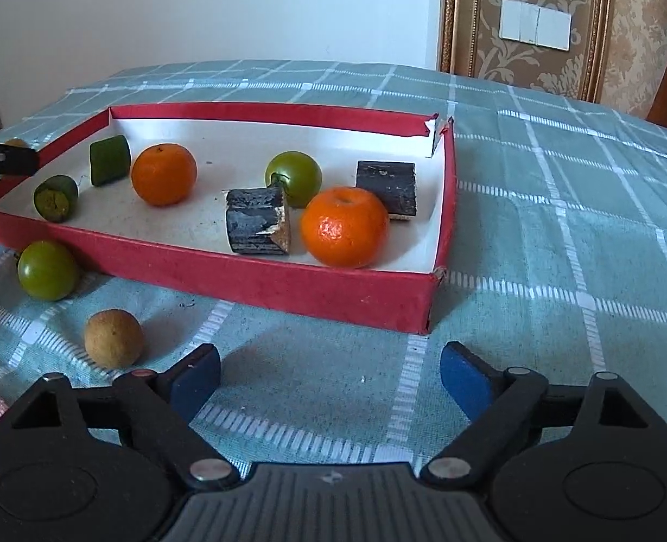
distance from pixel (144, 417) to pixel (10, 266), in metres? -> Approx. 0.219 m.
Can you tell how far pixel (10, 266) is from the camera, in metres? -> Approx. 0.203 m.
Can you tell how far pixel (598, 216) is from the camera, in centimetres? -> Approx. 24.8 cm.
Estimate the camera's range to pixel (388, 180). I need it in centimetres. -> Approx. 21.3 cm.
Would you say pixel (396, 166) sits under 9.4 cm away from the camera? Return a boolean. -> False
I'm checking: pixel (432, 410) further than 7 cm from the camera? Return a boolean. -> True
